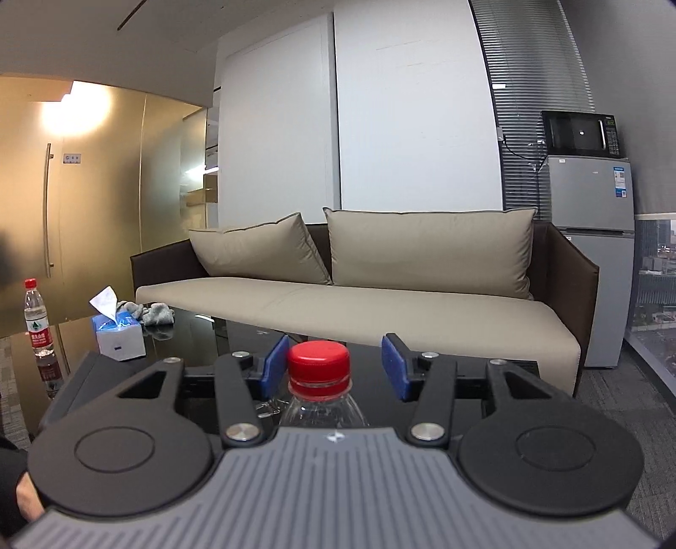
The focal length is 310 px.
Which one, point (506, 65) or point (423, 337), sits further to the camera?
point (506, 65)

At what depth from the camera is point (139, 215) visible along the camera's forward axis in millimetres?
2813

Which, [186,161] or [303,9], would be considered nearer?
[303,9]

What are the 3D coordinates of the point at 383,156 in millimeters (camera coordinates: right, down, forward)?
(270, -640, 1726)

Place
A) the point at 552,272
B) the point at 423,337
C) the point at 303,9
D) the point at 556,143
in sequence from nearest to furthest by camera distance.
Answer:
1. the point at 423,337
2. the point at 552,272
3. the point at 556,143
4. the point at 303,9

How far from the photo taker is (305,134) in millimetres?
1949

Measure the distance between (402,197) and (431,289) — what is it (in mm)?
647

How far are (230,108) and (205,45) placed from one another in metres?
1.64

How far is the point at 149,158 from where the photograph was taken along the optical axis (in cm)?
283.9

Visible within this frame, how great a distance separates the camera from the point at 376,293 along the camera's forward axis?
1.19m

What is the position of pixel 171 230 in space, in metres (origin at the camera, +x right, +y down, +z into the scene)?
(-1.873, -0.408, 3.193)

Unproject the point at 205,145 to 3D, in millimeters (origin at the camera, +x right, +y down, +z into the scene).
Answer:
(-1621, -1499, 3451)

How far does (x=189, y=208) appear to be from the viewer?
339.7 cm

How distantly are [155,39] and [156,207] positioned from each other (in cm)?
206.3

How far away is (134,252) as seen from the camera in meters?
2.80

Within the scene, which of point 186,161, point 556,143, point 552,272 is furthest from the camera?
point 186,161

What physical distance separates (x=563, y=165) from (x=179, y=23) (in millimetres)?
3781

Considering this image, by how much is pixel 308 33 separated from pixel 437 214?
5.625 ft

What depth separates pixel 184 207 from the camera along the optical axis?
3331 millimetres

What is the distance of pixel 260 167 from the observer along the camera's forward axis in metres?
2.15

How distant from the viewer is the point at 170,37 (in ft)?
8.37

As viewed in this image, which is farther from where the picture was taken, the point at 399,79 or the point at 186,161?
the point at 186,161

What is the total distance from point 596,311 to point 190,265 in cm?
236.5
